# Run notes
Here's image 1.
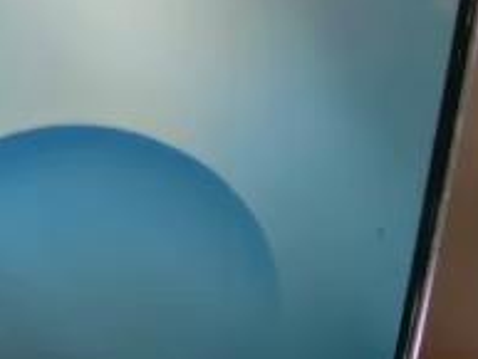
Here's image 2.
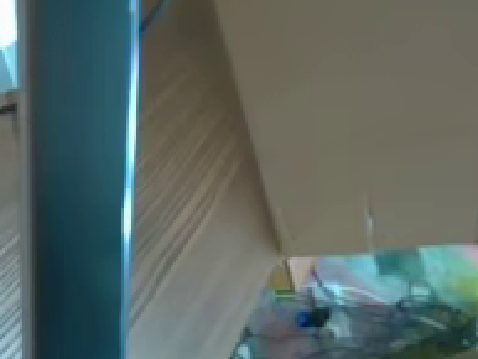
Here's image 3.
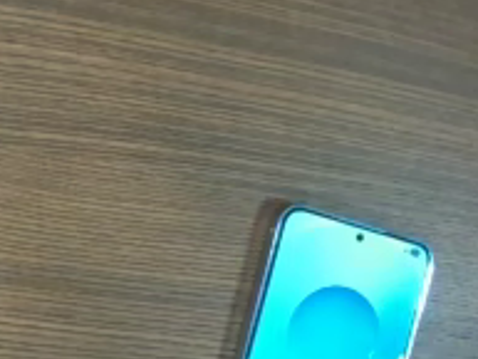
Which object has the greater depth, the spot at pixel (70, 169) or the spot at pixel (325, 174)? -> the spot at pixel (325, 174)
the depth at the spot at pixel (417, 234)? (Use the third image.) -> 35.7 centimetres
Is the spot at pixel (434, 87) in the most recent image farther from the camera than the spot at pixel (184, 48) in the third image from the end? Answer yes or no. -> yes
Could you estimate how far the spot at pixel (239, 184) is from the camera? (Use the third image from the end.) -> 8.1 centimetres
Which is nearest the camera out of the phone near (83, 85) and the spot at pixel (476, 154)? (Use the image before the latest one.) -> the phone near (83, 85)
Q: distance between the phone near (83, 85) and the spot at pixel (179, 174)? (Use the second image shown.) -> 71.0 centimetres
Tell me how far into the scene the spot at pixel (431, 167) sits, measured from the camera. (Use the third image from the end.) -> 8.4 centimetres
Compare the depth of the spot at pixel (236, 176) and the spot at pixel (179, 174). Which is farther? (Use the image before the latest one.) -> the spot at pixel (236, 176)
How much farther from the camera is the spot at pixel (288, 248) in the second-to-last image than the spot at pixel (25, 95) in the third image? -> 72.3 centimetres
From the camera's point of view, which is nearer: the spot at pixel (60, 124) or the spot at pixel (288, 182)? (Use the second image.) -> the spot at pixel (60, 124)
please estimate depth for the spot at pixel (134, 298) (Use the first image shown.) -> 8.4 centimetres
